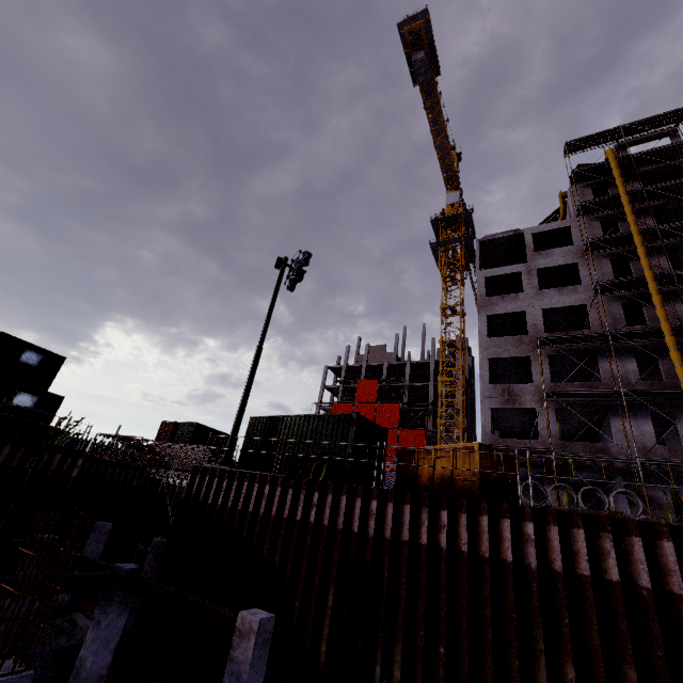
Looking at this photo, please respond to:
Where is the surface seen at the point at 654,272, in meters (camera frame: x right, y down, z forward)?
(20.35, -4.47, 22.19)

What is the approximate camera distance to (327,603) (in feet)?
30.7

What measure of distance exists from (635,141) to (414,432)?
129 ft

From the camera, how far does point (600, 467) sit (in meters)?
20.5

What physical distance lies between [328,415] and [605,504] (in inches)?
578

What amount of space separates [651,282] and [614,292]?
117 inches

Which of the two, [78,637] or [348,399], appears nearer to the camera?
[78,637]

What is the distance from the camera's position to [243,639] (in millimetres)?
7500

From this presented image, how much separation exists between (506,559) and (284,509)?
21.8 ft

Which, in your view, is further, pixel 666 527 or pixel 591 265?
pixel 591 265

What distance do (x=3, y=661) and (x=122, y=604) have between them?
23.5ft

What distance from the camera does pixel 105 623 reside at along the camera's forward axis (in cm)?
930

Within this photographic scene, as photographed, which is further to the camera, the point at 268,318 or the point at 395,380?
the point at 395,380

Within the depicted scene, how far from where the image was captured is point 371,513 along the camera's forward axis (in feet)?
32.5

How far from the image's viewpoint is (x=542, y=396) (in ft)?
77.9

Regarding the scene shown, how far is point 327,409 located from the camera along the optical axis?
60844 mm

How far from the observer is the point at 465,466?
10422 millimetres

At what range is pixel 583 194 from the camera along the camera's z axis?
29797mm

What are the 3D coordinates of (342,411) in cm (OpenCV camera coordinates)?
(9, 1147, 5603)

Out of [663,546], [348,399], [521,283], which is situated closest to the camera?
[663,546]

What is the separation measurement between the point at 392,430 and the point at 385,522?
42.2 meters

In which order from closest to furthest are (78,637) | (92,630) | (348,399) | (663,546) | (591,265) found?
(663,546)
(92,630)
(78,637)
(591,265)
(348,399)

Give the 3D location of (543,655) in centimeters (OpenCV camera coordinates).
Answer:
(418, 649, 705)
